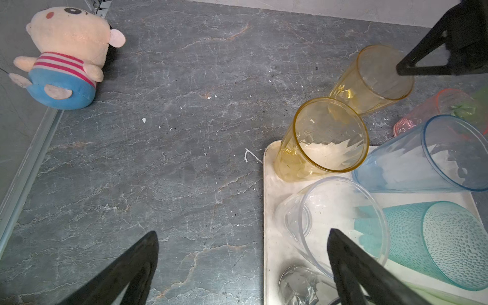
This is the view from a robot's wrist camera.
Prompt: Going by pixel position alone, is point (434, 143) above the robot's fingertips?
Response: Yes.

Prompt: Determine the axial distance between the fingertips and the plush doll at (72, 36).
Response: ~26.7 cm.

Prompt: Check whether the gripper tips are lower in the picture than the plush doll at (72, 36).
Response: Yes.

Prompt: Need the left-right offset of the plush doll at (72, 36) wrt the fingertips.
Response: 27.9 cm left.

